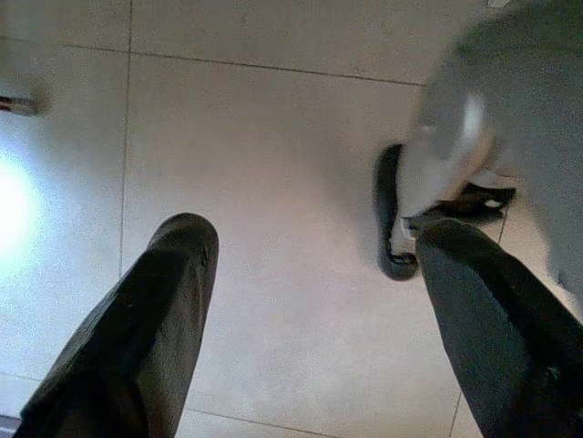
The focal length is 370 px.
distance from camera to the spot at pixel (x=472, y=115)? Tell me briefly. Close to 18.9 cm.
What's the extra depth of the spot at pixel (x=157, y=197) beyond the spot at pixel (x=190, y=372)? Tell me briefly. 47.9 cm, approximately.
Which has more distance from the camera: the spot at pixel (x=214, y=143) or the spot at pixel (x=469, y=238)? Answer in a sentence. I think the spot at pixel (x=214, y=143).
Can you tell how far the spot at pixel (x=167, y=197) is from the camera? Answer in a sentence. It's about 56.0 cm away.
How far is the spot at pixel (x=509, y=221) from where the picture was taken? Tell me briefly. Estimated at 51.2 cm.
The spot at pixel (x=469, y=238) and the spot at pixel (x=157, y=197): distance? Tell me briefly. Somewhere around 53.6 cm.
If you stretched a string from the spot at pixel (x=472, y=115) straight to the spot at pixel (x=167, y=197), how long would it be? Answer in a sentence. My estimate is 46.5 cm.
